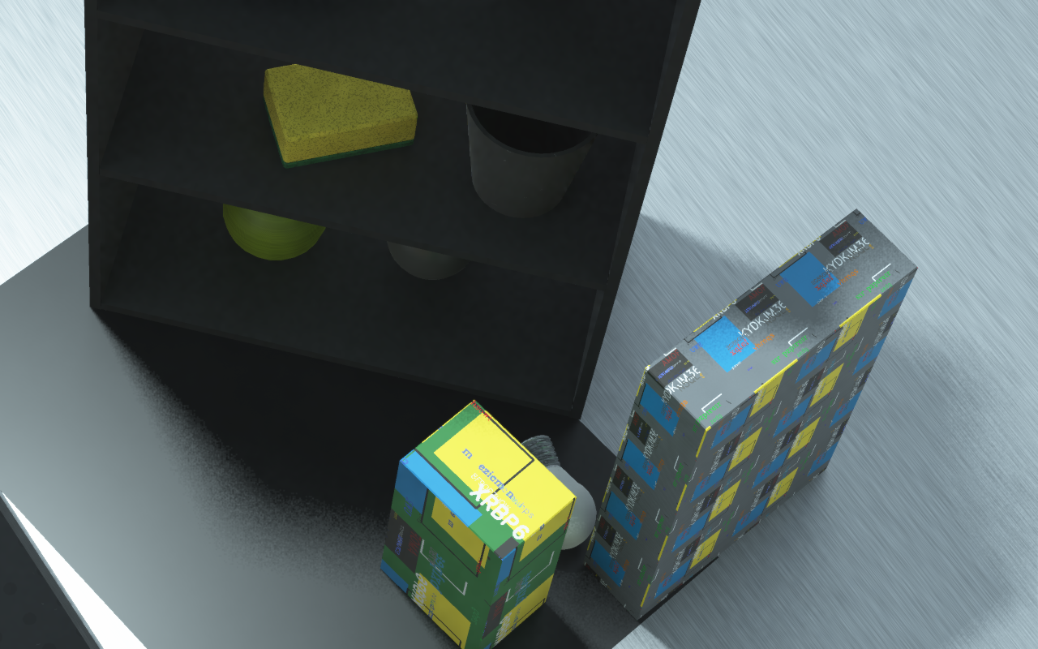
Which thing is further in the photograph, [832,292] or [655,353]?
[655,353]

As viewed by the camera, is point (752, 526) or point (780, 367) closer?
point (780, 367)

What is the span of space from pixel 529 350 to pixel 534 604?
7.96 inches

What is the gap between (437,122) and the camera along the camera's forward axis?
1.983 metres

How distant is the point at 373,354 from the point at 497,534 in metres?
0.271

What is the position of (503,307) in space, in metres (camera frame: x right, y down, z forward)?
(-0.011, -0.013, 2.124)

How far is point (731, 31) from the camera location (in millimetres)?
2278

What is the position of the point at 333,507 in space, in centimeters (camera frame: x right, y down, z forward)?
(-12.8, 12.6, 203.8)

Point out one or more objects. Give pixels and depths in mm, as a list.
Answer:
- sponge [334,115]: 1934 mm

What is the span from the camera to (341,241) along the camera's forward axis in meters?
2.135

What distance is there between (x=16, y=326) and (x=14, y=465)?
0.358 ft

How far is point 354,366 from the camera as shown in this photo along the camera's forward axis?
2.093m

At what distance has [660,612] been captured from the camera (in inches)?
79.84

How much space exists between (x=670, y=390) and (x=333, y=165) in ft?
1.011

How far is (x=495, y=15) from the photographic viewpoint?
71.41 inches

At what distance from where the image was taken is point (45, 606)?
272.3 centimetres

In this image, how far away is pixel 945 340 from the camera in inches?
85.15

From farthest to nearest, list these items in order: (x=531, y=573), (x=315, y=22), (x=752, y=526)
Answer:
1. (x=752, y=526)
2. (x=531, y=573)
3. (x=315, y=22)
